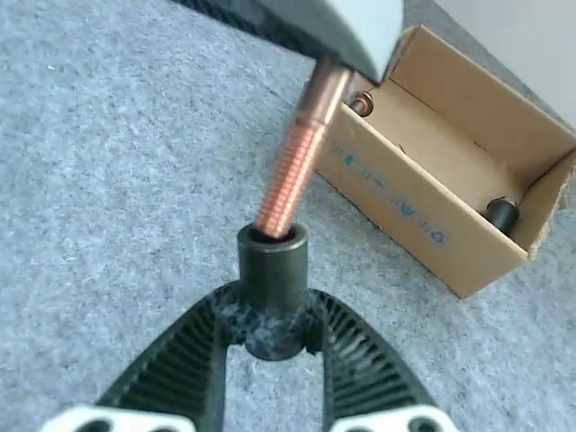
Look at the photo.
Question: Along the viewing direction, how far away is the surface at (393, 213)? Reply in plain English.
Answer: The surface at (393, 213) is at a depth of 9.4 inches.

Question: Where in the image can you see a black sleeve? If it isn't there, say N/A.
Answer: (271, 280)

Question: Can you tell if the surface at (183, 121) is closer to the camera than the surface at (526, 123)? (Y/N)
Answer: Y

